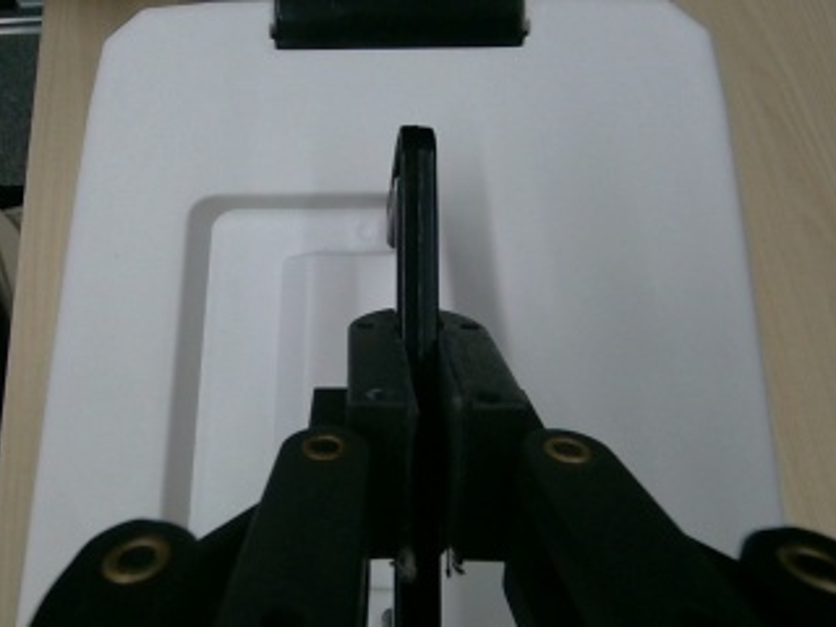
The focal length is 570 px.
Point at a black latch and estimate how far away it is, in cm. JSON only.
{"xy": [471, 30], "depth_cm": 14.2}
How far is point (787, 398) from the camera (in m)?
0.319
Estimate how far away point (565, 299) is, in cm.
13.1
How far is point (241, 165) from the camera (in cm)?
14.8
